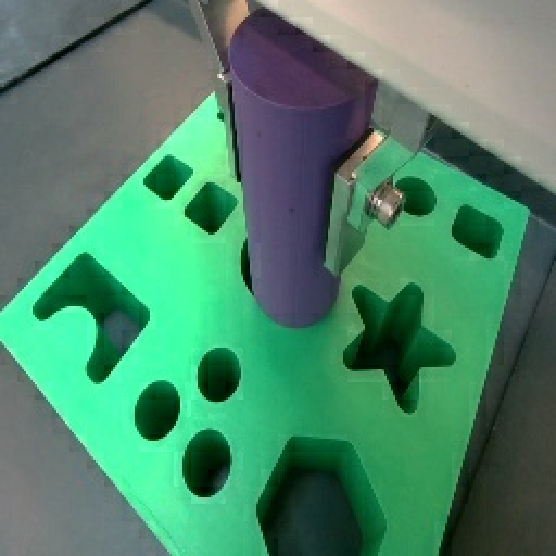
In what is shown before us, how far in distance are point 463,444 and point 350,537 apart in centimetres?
6.9

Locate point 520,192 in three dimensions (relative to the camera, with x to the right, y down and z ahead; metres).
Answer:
(0.202, -0.052, 0.273)

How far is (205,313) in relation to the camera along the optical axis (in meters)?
0.186

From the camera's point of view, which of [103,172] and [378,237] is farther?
[103,172]

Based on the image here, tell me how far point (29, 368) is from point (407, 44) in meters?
0.199

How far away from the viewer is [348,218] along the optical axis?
0.118 meters

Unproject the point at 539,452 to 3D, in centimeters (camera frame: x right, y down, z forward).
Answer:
(14.0, 6.9, 17.5)

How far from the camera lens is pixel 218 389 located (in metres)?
0.196

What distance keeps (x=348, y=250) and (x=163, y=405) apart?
0.383 feet

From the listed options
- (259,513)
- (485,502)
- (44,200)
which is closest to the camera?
(259,513)

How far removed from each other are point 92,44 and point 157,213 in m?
0.307

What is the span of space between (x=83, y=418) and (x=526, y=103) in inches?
7.33

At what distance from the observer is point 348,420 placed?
6.23 inches

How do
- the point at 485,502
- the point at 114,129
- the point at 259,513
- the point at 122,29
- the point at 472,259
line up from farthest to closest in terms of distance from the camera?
the point at 122,29, the point at 114,129, the point at 472,259, the point at 485,502, the point at 259,513

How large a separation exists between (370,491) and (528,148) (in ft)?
0.403

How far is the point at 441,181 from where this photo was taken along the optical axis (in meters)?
0.224

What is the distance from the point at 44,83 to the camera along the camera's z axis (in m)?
0.381

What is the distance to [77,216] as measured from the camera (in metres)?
0.289

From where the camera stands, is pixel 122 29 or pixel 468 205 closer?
pixel 468 205

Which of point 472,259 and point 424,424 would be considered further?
point 472,259

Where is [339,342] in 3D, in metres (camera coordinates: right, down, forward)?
(0.035, 0.025, 0.176)

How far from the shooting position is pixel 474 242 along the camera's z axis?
22.4 cm

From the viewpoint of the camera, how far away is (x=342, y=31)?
79mm
